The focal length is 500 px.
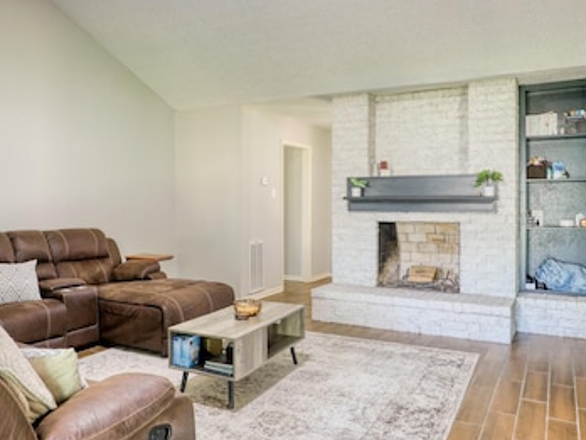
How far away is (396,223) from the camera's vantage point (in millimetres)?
5514

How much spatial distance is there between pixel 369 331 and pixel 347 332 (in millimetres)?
233

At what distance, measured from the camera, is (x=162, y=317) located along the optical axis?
3850 millimetres

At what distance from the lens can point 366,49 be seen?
15.1ft

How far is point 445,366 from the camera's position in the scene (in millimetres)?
3724

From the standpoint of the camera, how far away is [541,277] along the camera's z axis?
5.08 metres

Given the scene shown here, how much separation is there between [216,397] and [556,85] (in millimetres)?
4290

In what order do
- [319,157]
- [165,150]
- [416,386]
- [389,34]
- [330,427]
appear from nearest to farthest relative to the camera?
[330,427]
[416,386]
[389,34]
[165,150]
[319,157]

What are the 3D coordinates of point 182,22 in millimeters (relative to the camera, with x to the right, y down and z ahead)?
(-1073, -1911, 4723)

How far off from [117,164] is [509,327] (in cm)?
437

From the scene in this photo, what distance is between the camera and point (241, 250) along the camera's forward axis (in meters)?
6.07

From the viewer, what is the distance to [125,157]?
5721mm

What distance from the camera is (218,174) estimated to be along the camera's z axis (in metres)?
6.16

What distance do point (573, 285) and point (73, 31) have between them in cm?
569

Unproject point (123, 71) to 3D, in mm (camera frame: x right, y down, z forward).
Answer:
(-1984, -1736, 5687)

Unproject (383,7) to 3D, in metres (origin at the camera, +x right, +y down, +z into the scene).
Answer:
(0.74, -1.75, 4.07)

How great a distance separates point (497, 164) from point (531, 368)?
1932 millimetres

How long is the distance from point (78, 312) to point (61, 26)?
2.98 meters

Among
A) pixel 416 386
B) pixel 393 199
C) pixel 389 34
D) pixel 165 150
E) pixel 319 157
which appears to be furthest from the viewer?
pixel 319 157

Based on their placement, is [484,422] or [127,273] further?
[127,273]

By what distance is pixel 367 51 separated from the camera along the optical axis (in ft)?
15.1

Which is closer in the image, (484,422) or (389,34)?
(484,422)

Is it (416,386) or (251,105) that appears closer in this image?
(416,386)
